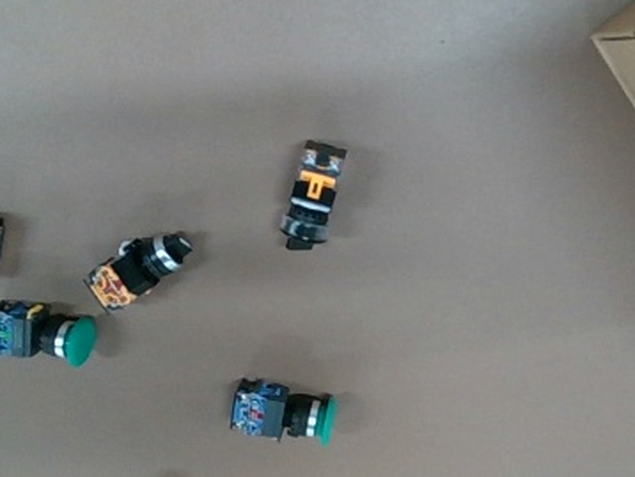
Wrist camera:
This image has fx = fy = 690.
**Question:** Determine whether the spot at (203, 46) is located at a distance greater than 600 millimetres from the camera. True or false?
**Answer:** False

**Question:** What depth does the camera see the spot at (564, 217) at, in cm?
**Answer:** 49.3 centimetres

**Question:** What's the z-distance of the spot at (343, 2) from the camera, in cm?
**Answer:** 46.9 centimetres

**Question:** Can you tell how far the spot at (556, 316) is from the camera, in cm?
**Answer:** 51.3 centimetres

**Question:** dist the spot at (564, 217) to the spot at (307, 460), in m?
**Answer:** 0.282 metres

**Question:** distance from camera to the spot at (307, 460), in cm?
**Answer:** 56.2 centimetres

